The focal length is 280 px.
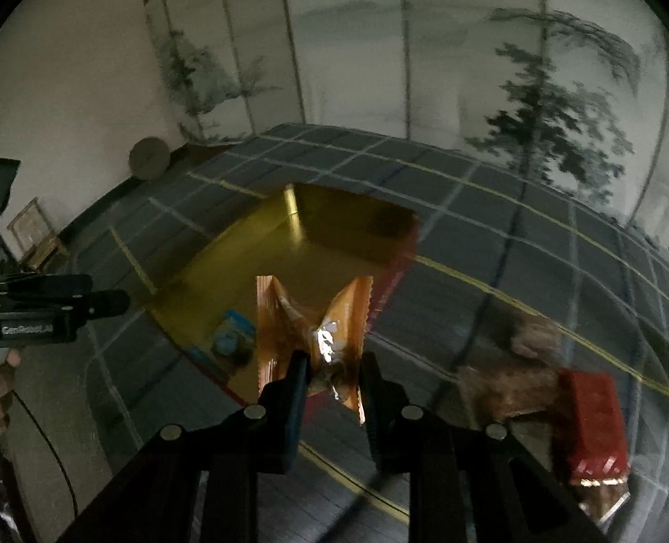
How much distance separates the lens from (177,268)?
32.9 cm

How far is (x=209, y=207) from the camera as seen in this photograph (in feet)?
1.411

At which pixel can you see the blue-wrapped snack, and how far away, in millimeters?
[232,334], 227 millimeters

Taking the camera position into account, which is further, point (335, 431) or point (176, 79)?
point (176, 79)

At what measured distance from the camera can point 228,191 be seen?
0.463m

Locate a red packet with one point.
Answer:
(594,420)

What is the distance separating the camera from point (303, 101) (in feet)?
3.728

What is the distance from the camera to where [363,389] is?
97 mm

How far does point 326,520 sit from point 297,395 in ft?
0.441

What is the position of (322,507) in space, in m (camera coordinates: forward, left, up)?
(0.139, 0.007, -0.160)

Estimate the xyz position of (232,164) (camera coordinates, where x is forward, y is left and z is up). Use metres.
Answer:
(0.555, 0.222, 0.237)

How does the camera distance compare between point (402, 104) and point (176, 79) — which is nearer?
point (402, 104)

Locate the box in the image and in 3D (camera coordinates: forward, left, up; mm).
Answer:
(291,248), at (329, 51, 28)

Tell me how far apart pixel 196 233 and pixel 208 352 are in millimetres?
216

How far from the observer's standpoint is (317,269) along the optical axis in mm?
301

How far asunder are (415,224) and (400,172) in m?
0.229

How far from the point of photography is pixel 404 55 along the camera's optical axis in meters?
0.786

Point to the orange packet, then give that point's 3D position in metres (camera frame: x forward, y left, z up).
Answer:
[310,329], at (0.112, 0.010, -0.024)

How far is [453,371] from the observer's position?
205 millimetres

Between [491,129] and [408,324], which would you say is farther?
[491,129]

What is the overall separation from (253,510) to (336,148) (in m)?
0.598
